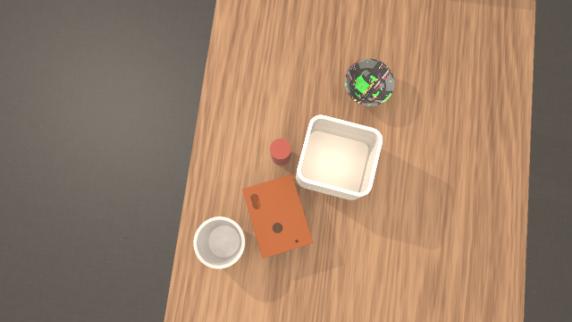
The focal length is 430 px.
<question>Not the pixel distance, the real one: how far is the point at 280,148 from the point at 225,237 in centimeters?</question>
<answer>18.2</answer>
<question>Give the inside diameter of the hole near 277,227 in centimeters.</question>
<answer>1.7</answer>
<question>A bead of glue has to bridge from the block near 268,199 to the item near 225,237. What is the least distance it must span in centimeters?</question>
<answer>1.7</answer>
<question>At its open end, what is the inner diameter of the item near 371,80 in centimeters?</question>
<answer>7.9</answer>
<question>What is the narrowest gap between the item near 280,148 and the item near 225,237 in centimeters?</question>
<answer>11.8</answer>
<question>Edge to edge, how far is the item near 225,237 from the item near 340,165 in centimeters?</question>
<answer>11.9</answer>
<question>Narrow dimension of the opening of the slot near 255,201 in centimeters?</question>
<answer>1.3</answer>
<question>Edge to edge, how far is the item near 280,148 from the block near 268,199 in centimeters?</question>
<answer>2.3</answer>
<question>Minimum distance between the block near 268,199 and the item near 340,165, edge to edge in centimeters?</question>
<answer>0.6</answer>
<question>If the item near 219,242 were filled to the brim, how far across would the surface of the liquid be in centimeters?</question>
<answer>7.1</answer>
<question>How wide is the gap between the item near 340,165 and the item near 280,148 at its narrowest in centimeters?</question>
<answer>1.7</answer>
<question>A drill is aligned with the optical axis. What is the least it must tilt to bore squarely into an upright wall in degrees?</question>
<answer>81</answer>
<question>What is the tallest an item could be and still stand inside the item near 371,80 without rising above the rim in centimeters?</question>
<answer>3.5</answer>
